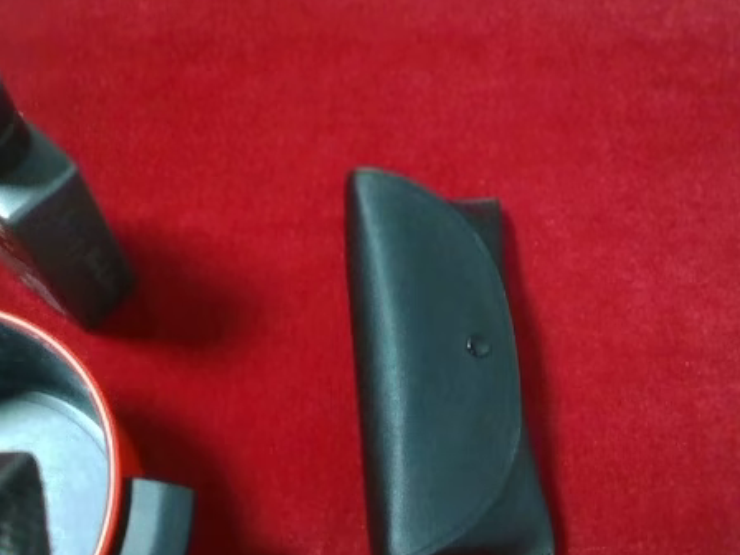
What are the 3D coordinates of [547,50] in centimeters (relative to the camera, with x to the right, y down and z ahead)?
(9.0, -11.6, 51.0)

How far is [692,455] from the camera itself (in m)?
0.42

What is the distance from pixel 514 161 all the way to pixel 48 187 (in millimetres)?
221

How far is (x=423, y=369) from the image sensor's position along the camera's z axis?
396mm

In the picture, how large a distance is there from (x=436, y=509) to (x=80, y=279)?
0.557 feet

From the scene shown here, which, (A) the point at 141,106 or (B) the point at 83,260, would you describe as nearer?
(B) the point at 83,260

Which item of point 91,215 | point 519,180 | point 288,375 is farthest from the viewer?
point 519,180

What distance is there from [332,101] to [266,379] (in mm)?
148

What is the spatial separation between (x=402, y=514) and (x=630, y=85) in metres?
0.25

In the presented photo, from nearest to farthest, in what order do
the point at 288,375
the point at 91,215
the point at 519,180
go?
1. the point at 91,215
2. the point at 288,375
3. the point at 519,180

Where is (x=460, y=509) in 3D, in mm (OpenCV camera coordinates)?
(33, 85, 373)

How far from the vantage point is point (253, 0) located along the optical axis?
525mm

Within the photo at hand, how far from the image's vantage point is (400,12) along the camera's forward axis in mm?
521

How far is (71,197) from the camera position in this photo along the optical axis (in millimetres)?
369

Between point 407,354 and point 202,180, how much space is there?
0.14m

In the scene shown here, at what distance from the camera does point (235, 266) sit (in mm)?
457

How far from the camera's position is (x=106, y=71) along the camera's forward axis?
504 mm

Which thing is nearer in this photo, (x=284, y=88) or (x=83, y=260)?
(x=83, y=260)

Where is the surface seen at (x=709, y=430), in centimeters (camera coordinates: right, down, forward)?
(14.2, 6.4, 42.4)

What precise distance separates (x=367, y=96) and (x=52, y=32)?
0.541 feet

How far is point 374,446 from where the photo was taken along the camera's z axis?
39.2cm

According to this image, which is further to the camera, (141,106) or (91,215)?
(141,106)

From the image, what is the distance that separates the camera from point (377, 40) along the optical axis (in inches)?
20.20
